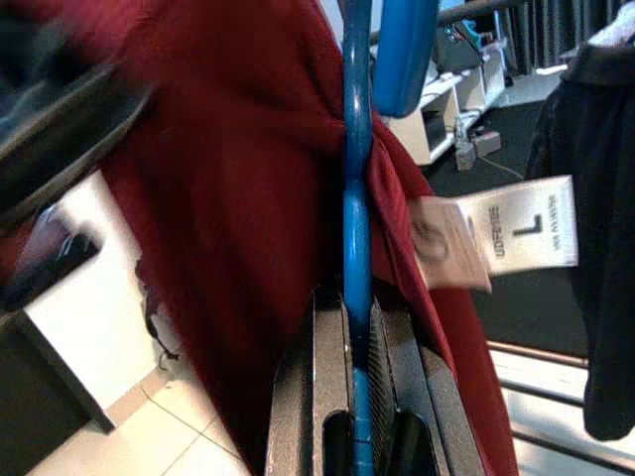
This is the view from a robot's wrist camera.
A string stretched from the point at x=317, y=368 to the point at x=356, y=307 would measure 21 mm.
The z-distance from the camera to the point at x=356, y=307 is 87 mm.
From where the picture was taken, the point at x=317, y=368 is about 70 mm away.
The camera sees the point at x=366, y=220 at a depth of 95 mm.
